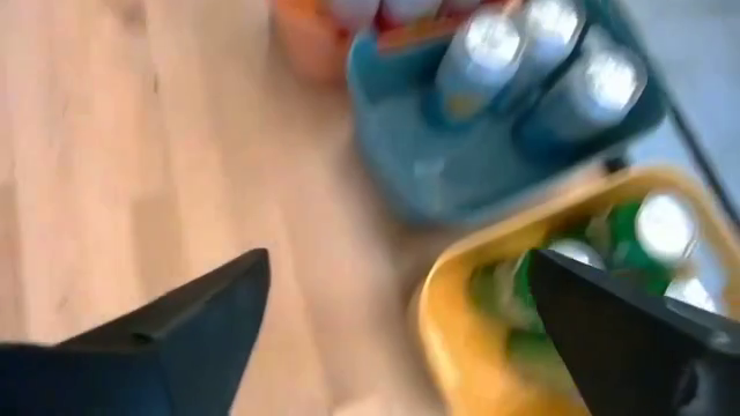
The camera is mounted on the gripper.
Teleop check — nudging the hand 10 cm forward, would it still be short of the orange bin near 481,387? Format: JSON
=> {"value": true}
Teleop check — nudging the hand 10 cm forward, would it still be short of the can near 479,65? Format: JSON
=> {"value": true}
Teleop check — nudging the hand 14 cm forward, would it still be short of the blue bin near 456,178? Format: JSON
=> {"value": true}
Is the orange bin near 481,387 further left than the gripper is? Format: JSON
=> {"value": false}
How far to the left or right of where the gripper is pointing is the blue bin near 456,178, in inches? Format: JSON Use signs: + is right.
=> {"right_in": 3.4}
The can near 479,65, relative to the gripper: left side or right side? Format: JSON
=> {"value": "right"}
